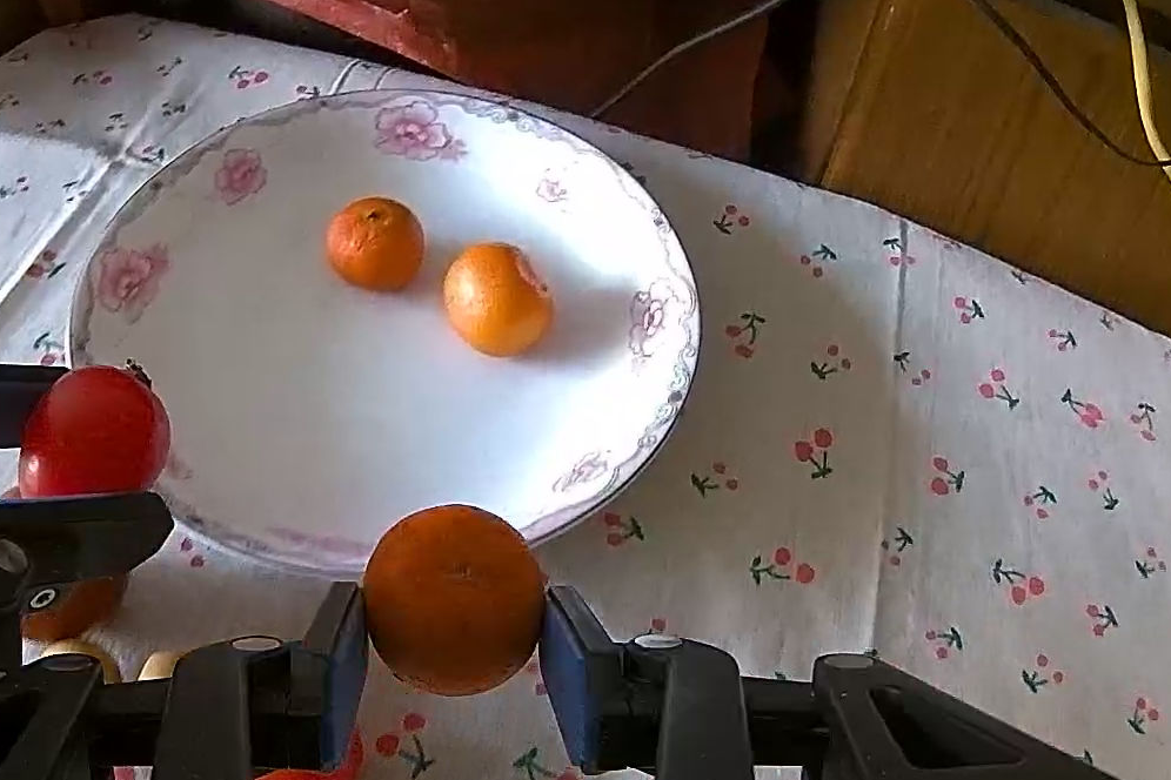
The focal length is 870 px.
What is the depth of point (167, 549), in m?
0.234
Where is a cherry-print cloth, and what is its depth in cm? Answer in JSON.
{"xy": [919, 455], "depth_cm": 24.7}
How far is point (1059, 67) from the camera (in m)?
0.224
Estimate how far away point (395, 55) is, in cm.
36.1
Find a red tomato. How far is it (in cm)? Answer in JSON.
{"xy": [96, 434], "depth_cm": 15.9}
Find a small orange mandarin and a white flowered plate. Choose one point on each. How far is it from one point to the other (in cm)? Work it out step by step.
Small orange mandarin: at (495, 295), depth ≈ 24.9 cm
White flowered plate: at (325, 407), depth ≈ 25.5 cm
Difference across the image ≈ 5.9 cm
Depth difference = 25.5 − 24.9 = 0.6 cm
Straight-line distance = √(difference across the image² + depth difference²) = √(5.9² + 0.6²) = 5.9 cm
